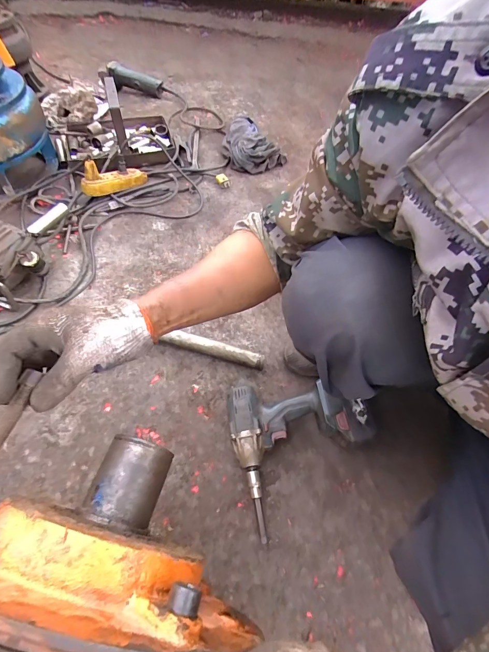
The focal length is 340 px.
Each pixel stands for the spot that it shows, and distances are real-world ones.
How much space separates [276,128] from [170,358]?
2.866 feet

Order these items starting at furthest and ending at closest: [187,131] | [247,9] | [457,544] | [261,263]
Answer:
[247,9] → [187,131] → [261,263] → [457,544]

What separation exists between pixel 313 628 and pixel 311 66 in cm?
156.2

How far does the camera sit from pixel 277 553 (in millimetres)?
532

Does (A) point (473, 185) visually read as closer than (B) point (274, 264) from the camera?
Yes

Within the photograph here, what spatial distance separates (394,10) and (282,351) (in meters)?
1.468

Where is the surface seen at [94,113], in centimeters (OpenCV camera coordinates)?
(-51.5, -72.9, 112.9)

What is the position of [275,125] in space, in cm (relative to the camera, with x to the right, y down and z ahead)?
(10.7, -68.1, 111.0)

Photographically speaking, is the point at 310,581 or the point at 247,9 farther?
the point at 247,9

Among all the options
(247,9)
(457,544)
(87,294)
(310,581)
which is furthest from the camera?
(247,9)

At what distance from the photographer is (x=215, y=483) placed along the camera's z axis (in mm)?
580

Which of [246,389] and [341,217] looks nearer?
[341,217]

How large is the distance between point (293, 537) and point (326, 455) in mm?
137

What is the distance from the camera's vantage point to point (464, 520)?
32.4 cm

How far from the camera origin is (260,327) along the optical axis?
0.744m

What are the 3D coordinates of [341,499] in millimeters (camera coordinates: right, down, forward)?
(162, 288, 571)

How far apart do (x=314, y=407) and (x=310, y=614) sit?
0.951 feet

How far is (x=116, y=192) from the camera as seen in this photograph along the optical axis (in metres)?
0.916

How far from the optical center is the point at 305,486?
0.579 metres

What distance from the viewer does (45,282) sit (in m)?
0.775

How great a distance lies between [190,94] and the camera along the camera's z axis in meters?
1.212

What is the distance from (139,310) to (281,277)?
0.611ft

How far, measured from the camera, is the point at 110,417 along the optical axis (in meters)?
0.643
